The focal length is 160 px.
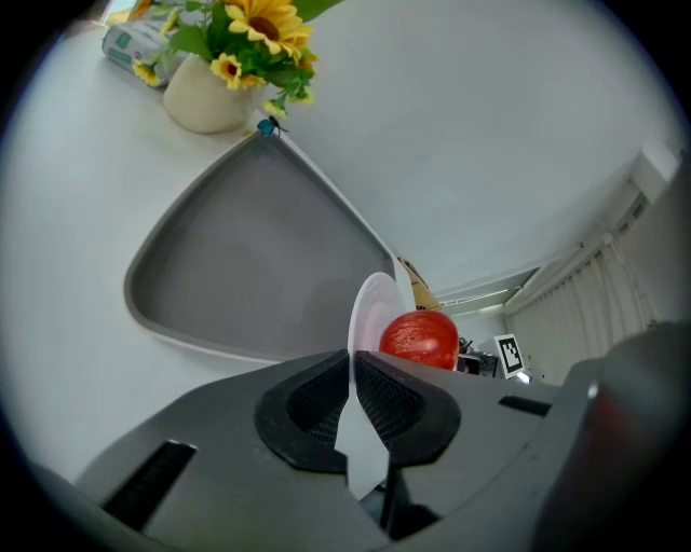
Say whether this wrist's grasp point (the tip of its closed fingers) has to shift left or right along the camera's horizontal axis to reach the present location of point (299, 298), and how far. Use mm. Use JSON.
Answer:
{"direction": "left", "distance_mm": 61}

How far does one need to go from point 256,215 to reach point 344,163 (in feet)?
1.119

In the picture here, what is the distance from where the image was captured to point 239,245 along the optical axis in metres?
0.128

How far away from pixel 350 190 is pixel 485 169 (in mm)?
426

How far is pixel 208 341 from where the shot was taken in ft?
0.301

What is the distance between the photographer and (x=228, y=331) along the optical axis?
0.347 ft

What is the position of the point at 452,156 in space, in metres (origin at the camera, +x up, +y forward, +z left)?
(0.326, 0.338, -0.284)

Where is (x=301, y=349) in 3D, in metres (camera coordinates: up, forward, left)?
(-0.077, 0.156, 0.049)

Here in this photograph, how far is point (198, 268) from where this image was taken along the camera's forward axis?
96 mm

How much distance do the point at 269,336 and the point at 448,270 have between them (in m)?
1.062

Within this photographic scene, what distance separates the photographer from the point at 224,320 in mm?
105

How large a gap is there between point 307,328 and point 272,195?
15.7 cm

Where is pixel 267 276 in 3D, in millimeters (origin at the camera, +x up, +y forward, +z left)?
(-1, 146, 78)

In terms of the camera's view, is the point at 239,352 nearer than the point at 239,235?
Yes

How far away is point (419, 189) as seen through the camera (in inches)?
17.54

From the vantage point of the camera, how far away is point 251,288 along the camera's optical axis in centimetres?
13.0

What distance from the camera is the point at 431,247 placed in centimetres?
71.9

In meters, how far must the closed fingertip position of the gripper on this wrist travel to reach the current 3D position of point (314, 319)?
0.086

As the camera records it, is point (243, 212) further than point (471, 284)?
No

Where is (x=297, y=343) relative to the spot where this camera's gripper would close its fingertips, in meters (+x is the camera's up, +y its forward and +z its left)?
(-0.016, 0.045, 0.060)

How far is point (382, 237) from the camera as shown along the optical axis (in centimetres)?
66.4

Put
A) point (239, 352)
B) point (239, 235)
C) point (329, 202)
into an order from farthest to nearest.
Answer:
point (329, 202)
point (239, 235)
point (239, 352)

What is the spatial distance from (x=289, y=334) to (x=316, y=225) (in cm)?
14.9

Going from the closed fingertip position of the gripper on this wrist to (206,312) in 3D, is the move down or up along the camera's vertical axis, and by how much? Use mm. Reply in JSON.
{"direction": "up", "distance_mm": 27}

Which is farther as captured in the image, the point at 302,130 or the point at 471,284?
the point at 471,284

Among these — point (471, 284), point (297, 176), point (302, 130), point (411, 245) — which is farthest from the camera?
point (471, 284)

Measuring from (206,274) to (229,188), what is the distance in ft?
0.285
